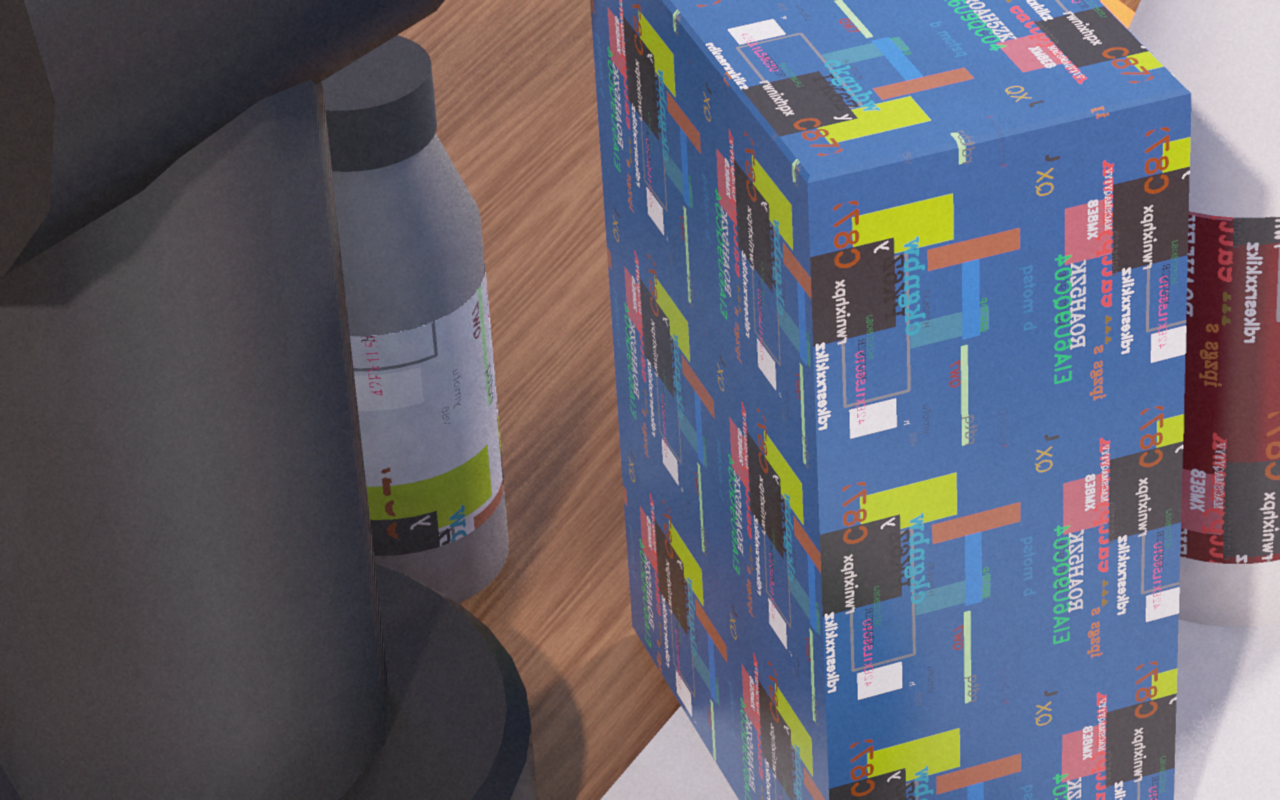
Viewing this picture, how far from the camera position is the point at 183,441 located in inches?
25.70

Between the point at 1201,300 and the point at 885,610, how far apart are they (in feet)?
0.35

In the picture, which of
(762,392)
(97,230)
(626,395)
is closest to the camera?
(97,230)

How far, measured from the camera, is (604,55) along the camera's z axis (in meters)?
0.72

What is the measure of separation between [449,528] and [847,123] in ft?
0.61

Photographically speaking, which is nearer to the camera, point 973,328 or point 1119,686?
point 973,328

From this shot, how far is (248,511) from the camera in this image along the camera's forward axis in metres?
0.67

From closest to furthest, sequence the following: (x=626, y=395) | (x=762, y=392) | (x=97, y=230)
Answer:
(x=97, y=230) < (x=762, y=392) < (x=626, y=395)

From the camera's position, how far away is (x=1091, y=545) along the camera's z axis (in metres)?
0.69

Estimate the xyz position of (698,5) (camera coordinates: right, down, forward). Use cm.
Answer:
(1.0, -6.5, 67.8)

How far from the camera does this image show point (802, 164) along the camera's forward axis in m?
0.63

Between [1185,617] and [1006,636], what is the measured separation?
0.11m

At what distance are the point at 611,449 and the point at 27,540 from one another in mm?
207

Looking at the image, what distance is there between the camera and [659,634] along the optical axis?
0.78 meters

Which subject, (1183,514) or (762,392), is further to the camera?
(1183,514)

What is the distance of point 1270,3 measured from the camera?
72.5 cm

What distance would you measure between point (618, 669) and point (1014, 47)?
181mm

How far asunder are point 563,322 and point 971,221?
10.16 inches

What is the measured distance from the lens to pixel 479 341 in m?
0.79

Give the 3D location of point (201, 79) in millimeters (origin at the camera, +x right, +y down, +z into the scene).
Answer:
(-64, -47, 607)

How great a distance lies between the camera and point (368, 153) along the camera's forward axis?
0.76 metres

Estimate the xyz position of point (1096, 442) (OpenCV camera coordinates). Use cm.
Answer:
(7.5, 0.7, 67.7)
